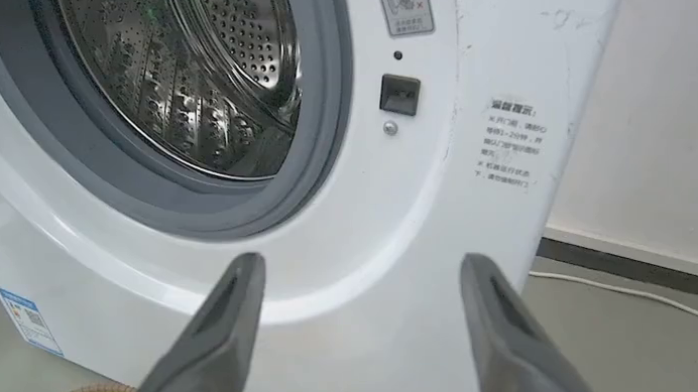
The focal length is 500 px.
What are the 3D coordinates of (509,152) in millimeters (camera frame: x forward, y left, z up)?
(294, -93, 25)

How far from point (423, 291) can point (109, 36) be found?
38.3 cm

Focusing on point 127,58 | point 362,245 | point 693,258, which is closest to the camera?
point 362,245

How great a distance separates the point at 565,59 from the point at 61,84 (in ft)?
1.50

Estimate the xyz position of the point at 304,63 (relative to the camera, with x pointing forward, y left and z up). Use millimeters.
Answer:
(334, 28, 83)

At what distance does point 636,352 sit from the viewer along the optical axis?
2.246 feet

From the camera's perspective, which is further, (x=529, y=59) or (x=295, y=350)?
(x=295, y=350)

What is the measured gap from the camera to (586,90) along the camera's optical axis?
0.27 meters

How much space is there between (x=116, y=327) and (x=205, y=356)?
0.52 meters

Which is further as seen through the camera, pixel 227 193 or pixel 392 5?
pixel 227 193

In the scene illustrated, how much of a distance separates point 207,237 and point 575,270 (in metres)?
0.62

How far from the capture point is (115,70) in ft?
1.68

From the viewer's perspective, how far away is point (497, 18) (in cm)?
26.9

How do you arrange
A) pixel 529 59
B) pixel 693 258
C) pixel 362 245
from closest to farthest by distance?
pixel 529 59, pixel 362 245, pixel 693 258

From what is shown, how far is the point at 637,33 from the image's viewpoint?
690mm

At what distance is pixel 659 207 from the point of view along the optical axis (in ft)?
2.45

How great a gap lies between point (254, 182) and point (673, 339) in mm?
653

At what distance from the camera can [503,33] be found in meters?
0.27

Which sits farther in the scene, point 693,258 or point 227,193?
point 693,258

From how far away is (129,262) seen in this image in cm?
50.0

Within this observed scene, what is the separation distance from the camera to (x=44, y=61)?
1.616ft

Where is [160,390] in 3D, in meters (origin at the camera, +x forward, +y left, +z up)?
(0.077, 0.031, -0.031)

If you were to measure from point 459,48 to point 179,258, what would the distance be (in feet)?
1.05
